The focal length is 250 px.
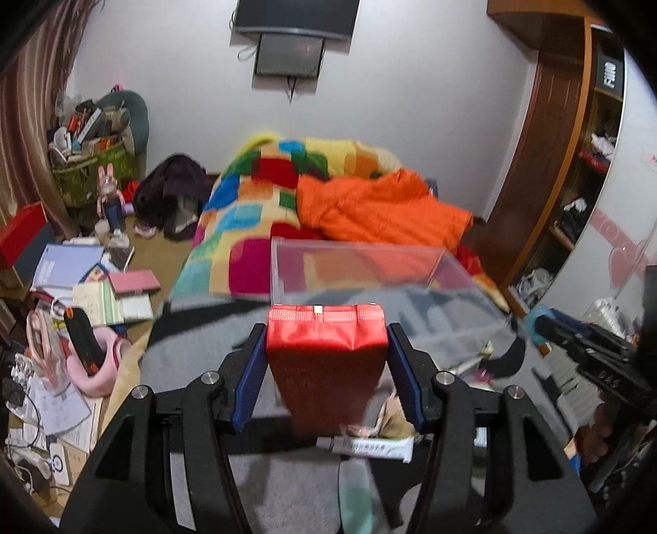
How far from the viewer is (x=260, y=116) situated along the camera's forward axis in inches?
55.68

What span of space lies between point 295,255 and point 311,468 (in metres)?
0.240

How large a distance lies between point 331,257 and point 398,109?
5.620 feet

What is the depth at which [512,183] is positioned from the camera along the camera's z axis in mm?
1858

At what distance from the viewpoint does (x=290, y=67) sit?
3.861ft

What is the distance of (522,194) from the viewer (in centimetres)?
173.4

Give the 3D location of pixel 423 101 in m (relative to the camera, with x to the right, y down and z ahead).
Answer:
(0.707, -1.215, 1.486)

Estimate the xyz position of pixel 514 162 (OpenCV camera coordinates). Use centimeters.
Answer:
(178.1, -98.0, 178.0)

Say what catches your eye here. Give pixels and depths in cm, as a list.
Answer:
- red box (327, 362): 10.5 cm

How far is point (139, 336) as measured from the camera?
479 millimetres

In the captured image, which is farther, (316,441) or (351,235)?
(351,235)

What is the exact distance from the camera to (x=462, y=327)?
31.2cm

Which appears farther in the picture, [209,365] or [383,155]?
[383,155]

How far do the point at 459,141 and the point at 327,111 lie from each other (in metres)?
1.140

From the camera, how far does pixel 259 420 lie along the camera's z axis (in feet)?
0.618

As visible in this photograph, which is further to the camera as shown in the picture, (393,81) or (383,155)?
(393,81)

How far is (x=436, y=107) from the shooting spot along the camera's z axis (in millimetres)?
1525

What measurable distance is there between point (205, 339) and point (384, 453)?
214 millimetres
